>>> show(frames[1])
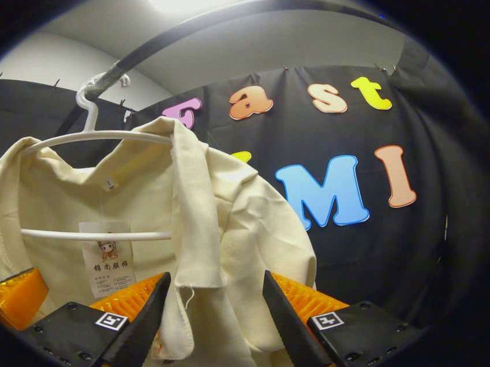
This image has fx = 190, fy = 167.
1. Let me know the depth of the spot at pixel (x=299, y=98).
about 80.6 cm
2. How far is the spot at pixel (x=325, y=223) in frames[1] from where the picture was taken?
about 65.2 cm
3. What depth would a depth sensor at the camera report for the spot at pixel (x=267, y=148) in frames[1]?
about 79.1 cm
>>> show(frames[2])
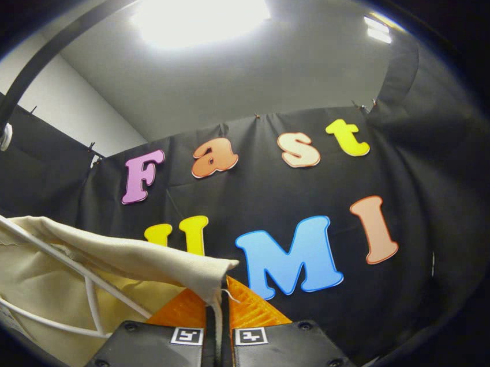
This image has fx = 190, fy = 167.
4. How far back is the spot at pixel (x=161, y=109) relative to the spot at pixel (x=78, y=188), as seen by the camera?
about 128.9 cm
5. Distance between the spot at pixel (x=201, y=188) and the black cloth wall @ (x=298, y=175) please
about 41.0 cm
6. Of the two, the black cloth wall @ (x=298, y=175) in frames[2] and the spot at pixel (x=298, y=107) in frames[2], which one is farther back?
the spot at pixel (x=298, y=107) in frames[2]
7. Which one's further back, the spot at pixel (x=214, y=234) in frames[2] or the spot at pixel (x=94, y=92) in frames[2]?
the spot at pixel (x=94, y=92) in frames[2]
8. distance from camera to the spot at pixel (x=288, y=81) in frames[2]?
about 190.5 cm
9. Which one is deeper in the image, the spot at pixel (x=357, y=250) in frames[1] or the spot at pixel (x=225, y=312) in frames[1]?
the spot at pixel (x=357, y=250) in frames[1]
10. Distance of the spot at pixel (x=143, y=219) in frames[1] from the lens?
about 14.9 cm
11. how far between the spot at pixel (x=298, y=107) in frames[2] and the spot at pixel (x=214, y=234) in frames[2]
about 230.8 cm
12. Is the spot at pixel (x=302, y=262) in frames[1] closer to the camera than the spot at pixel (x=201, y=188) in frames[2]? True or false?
true
